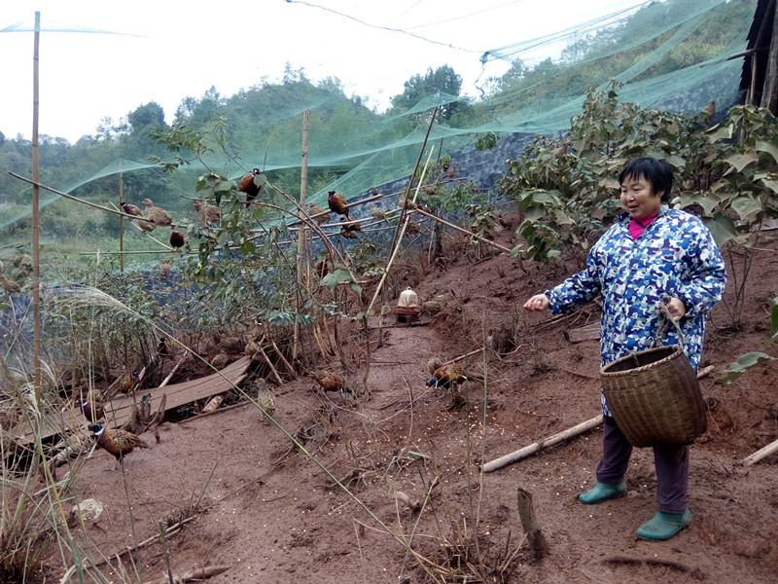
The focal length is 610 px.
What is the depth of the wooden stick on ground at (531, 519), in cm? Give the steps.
Opposite edges: (519, 487), (542, 558)
Physical size: about 22.5 cm
Apparent size = sqrt((542 - 519)^2 + (558 - 487)^2) = 75 px
Depth = focal length * physical size / apparent size = 610 * 22.5 / 75 = 183.0 cm
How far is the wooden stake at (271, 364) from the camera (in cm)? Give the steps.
Opposite edges: (260, 349), (282, 384)
Physical size: about 26.8 cm
Apparent size = sqrt((282 - 260)^2 + (384 - 349)^2) = 41 px
Depth = focal length * physical size / apparent size = 610 * 26.8 / 41 = 398.7 cm
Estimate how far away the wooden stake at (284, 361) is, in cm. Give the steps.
Opposite edges: (272, 340), (296, 377)
Physical size: about 29.2 cm
Apparent size = sqrt((296 - 272)^2 + (377 - 340)^2) = 44 px
Depth = focal length * physical size / apparent size = 610 * 29.2 / 44 = 404.8 cm
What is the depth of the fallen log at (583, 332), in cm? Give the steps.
Opposite edges: (566, 338), (600, 330)
Physical size: about 22.2 cm
Apparent size = sqrt((600 - 566)^2 + (338 - 330)^2) = 35 px
Depth = focal length * physical size / apparent size = 610 * 22.2 / 35 = 386.9 cm
